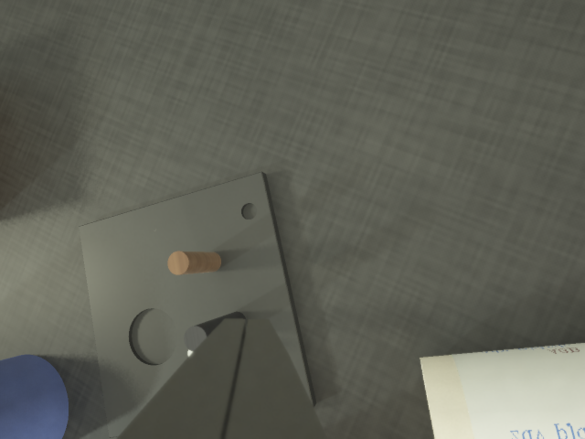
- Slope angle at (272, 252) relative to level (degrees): 0
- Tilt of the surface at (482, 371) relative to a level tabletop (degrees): 60
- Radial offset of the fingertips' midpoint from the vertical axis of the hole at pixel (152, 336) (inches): 5
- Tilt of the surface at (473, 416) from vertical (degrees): 69
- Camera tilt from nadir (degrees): 16
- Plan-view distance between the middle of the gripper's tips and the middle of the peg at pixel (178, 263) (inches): 3
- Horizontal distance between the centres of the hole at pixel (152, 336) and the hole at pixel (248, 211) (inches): 4
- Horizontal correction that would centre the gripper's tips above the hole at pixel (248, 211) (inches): 3
